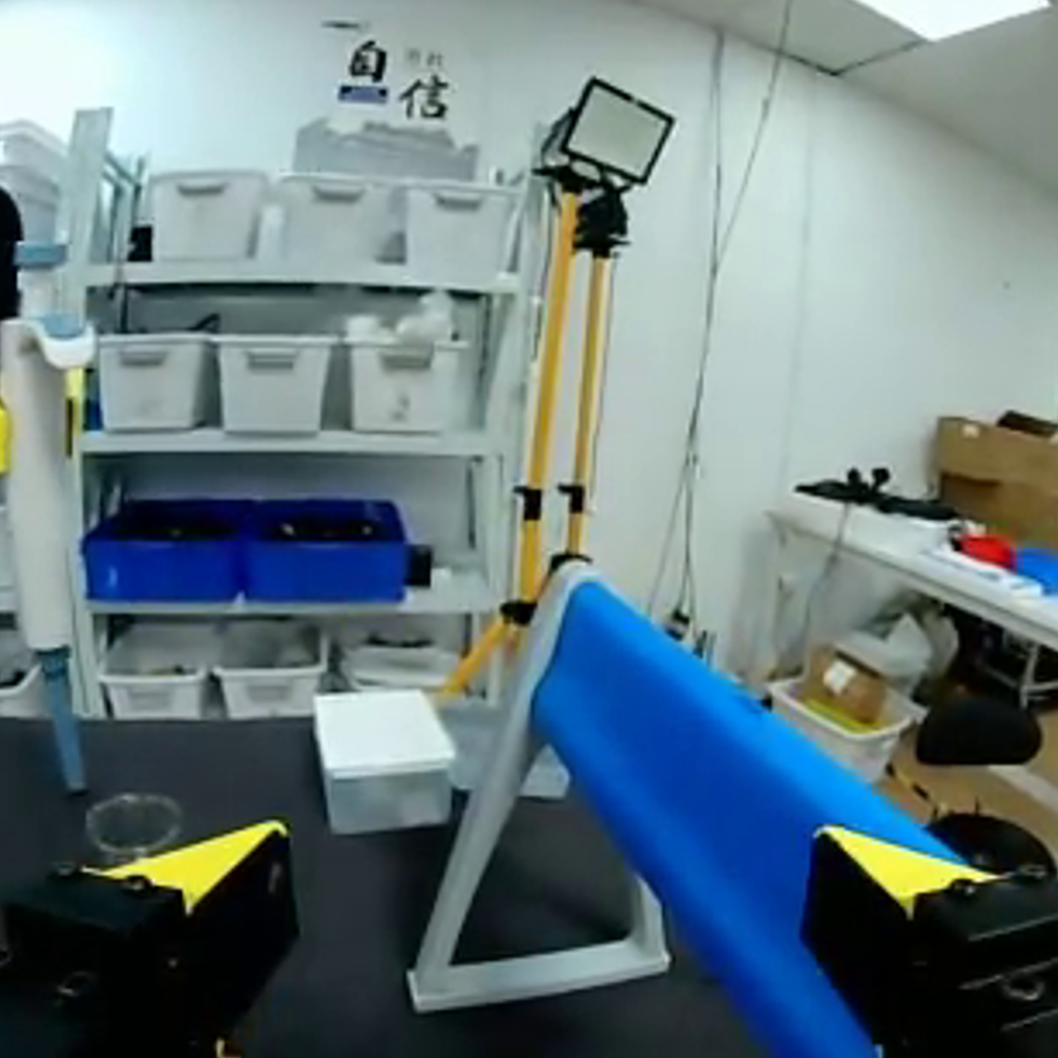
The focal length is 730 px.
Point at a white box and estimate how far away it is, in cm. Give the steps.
Position in the image: (384, 742)
Edge pixels: (322, 763), (453, 763)
Size in the image = 453 - 322 = 131 px
Physical size ≈ 10.3 cm
Depth = focal length · physical size / size in the image = 730 · 10.3 / 131 = 57.4 cm
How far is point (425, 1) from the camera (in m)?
1.855
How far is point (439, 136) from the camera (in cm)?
202.3
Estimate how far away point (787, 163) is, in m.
2.449
